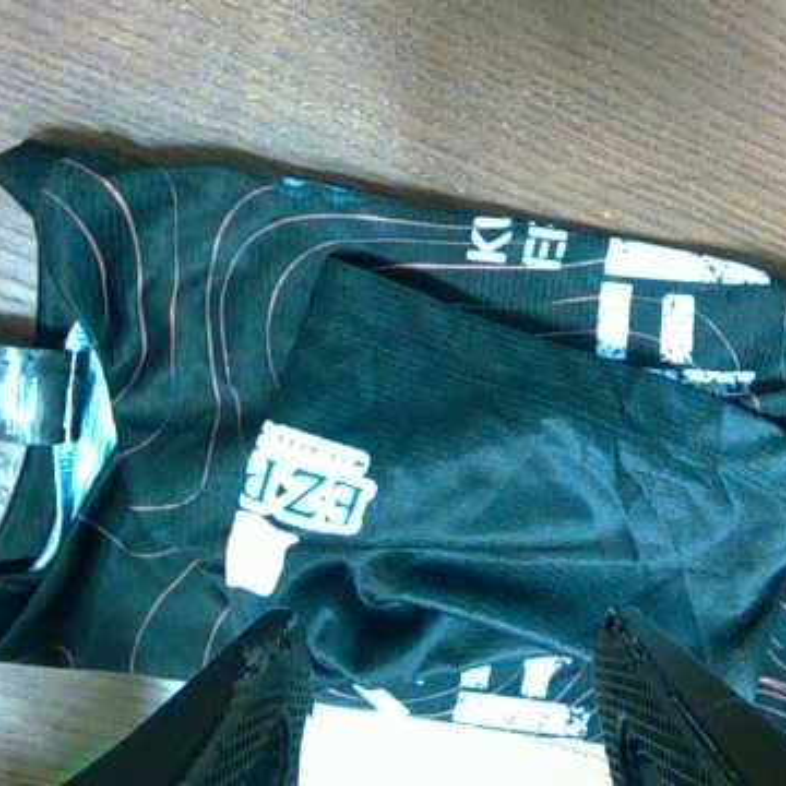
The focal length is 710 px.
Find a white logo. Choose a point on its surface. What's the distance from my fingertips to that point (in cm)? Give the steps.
Where the fingertips would meet: pixel (446, 645), depth ≈ 9.5 cm
White logo: pixel (298, 503), depth ≈ 20.0 cm
Ahead = object depth - fingertip depth = 20.0 - 9.5 = 10.5 cm
Right of the fingertips ≈ -4.3 cm
Down from the fingertips ≈ -0.3 cm
Distance = √(ahead² + right² + down²) = √(10.5² + (-4.3)² + (-0.3)²) = 11.4 cm
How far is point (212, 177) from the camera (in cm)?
19.4
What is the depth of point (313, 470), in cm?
20.0
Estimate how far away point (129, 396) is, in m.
0.20
